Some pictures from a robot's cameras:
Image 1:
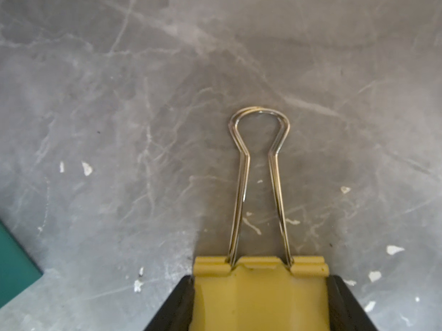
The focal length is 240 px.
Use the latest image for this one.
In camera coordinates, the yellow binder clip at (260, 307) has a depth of 8.6 cm.
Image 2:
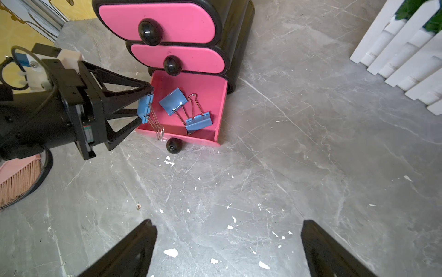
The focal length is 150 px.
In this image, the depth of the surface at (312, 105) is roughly 30.2 cm.
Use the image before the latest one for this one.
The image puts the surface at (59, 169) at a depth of 10.4 cm.
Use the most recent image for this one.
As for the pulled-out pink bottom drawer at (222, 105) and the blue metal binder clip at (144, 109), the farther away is the pulled-out pink bottom drawer.
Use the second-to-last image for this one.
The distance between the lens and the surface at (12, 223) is 11.3 cm.
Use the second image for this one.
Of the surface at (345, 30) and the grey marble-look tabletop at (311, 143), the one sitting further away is the surface at (345, 30).
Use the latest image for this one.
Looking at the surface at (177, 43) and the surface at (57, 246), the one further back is the surface at (57, 246).
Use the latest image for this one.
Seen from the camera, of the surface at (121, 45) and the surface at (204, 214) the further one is the surface at (121, 45).
